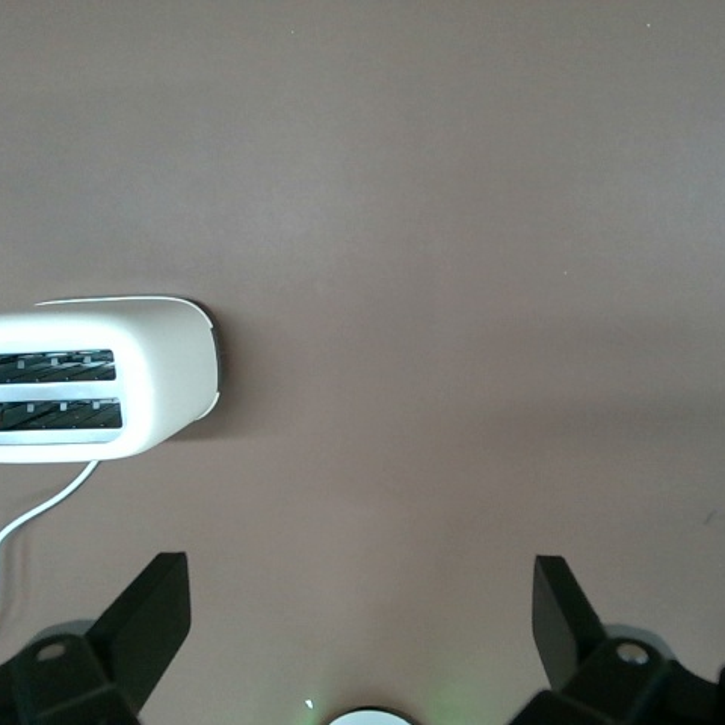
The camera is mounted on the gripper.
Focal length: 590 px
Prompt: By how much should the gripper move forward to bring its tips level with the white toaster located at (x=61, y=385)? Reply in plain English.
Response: Depth-wise, along the approach, the white toaster located at (x=61, y=385) lies in front of the fingers by 13.5 inches.

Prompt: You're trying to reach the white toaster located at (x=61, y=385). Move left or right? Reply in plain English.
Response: Compared with the jaws, the white toaster located at (x=61, y=385) is off to the left.

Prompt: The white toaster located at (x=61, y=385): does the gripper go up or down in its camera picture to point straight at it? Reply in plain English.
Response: To aim directly at the white toaster located at (x=61, y=385), the end effector must shift, in its own camera frame, up.

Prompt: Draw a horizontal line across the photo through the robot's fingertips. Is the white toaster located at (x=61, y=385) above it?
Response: Yes.

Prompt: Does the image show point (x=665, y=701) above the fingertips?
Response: No.

